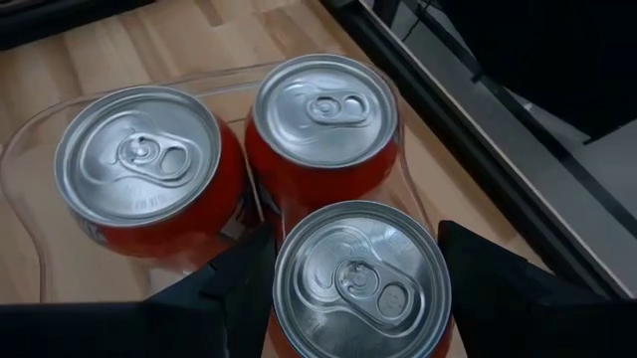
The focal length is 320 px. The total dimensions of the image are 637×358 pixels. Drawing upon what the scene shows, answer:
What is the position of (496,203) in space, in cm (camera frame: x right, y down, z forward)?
(13.8, 1.8, 25.1)

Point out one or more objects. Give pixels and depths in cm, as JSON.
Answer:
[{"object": "upright red can", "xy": [360, 273], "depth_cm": 9.1}]

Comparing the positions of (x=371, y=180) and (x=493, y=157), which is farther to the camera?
(x=493, y=157)

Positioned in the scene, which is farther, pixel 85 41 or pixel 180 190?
pixel 85 41

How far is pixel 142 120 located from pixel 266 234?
6.1 centimetres

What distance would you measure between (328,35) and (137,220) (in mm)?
268

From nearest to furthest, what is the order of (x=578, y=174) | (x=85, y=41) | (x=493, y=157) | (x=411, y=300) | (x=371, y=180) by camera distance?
(x=411, y=300) < (x=371, y=180) < (x=493, y=157) < (x=85, y=41) < (x=578, y=174)

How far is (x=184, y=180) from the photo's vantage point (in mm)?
105

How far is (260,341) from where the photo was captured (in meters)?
0.080

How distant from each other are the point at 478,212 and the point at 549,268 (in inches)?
2.48

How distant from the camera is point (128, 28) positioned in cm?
29.0

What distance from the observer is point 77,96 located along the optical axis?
0.258m

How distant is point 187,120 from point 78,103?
0.209 meters

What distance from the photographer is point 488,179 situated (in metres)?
0.248

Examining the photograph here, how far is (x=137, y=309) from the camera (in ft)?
0.116

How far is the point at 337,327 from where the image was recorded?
0.280 ft

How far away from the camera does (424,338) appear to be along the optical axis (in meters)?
0.083

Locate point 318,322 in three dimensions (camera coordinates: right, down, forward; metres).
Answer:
(-0.001, 0.038, 0.086)
